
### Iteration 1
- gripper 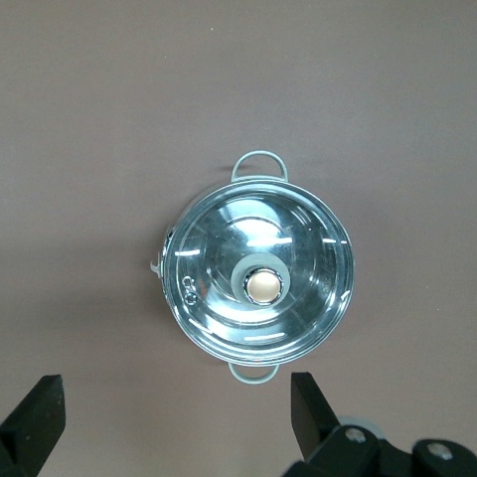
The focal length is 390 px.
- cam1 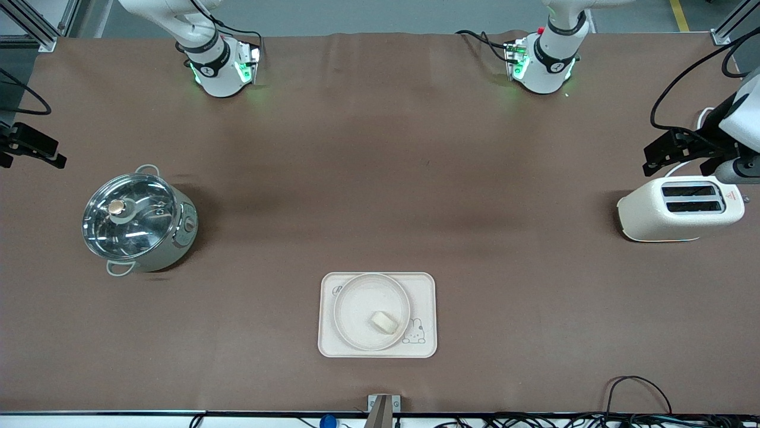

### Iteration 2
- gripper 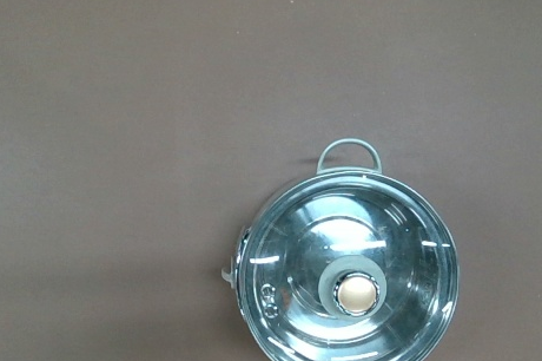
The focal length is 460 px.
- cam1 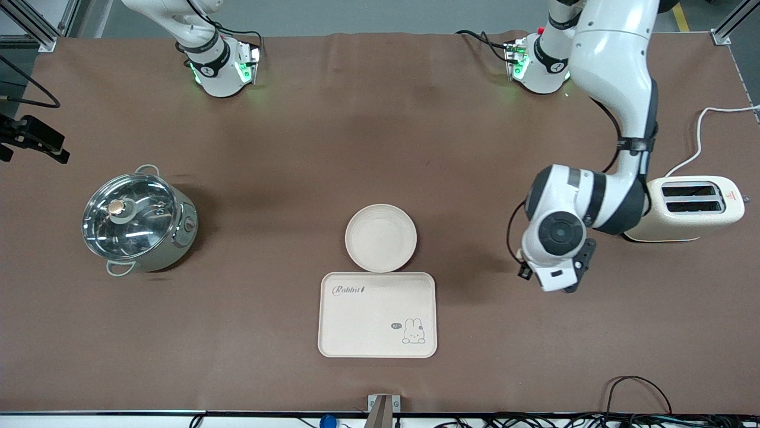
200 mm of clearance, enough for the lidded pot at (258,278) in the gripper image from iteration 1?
No

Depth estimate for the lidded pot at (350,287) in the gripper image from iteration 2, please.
Roughly 448 mm

